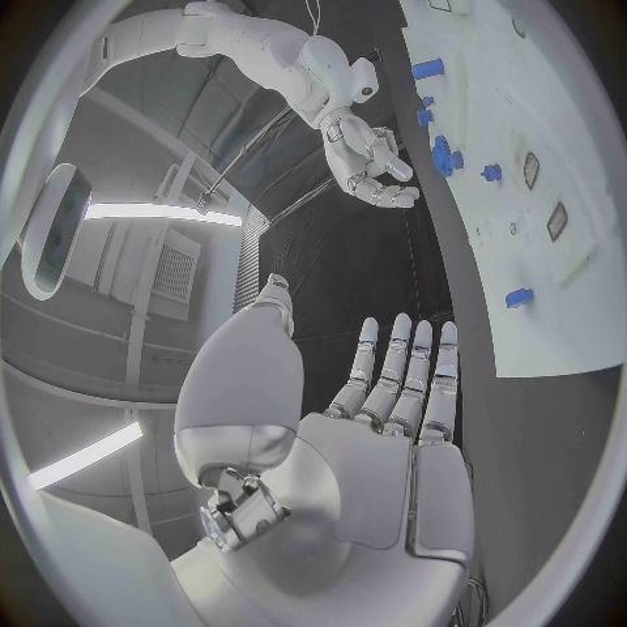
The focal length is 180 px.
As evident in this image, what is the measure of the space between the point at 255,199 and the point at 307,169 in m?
0.539

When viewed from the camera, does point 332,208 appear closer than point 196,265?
Yes

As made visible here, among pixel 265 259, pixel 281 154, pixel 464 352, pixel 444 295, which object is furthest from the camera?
pixel 265 259

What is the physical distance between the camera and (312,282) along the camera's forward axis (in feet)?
4.055

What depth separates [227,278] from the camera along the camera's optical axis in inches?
83.64

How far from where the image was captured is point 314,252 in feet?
4.118

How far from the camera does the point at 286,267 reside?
1.463 m

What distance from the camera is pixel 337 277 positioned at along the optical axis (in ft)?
3.572

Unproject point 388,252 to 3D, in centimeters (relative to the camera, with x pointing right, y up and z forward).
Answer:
(37.4, 25.6, 85.2)

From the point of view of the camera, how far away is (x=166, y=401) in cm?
168.1

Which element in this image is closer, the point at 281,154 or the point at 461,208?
the point at 461,208

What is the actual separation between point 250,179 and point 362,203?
954 mm

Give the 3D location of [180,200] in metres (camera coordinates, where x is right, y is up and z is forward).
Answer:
(-2.045, 1.386, 2.035)

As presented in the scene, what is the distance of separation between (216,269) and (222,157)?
1.341 m

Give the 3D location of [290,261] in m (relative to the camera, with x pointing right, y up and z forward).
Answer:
(-0.209, 0.349, 1.435)

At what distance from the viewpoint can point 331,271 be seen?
1127 millimetres

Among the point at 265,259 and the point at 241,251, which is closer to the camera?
the point at 265,259

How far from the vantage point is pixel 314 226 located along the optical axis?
1281 millimetres

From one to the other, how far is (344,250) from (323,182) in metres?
0.650

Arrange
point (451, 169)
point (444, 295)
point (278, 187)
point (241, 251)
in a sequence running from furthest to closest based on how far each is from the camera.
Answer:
point (241, 251)
point (278, 187)
point (444, 295)
point (451, 169)

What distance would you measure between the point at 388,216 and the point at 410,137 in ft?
1.415

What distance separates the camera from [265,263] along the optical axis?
169.9 centimetres

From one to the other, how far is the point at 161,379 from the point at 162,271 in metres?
1.162
